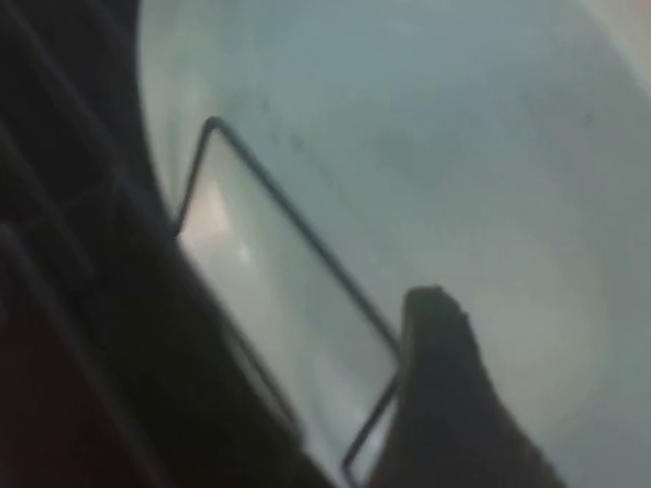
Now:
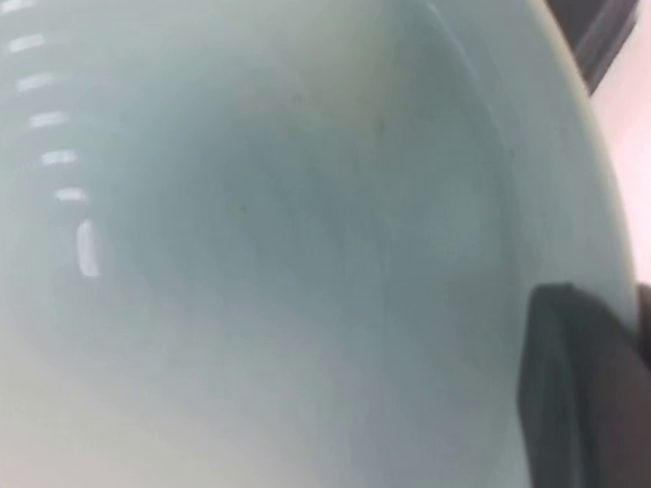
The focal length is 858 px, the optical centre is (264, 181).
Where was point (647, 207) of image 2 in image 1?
out of view
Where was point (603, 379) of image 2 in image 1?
on the gripper
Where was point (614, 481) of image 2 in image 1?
on the gripper
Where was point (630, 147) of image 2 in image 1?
out of view
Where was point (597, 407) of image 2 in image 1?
on the gripper
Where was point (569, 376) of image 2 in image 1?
on the gripper
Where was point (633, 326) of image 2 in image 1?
on the gripper
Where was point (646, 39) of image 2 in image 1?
out of view
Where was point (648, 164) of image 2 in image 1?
out of view
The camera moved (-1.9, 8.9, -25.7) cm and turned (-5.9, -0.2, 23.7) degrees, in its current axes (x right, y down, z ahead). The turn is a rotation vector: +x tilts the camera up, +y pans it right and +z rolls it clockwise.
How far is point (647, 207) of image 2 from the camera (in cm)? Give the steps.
In image 1: out of view, so can't triangulate
Depth by eye: about 52.4 cm
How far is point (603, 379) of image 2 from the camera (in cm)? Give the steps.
In image 1: it moves with the camera, so can't triangulate
Depth by eye: about 8.7 cm
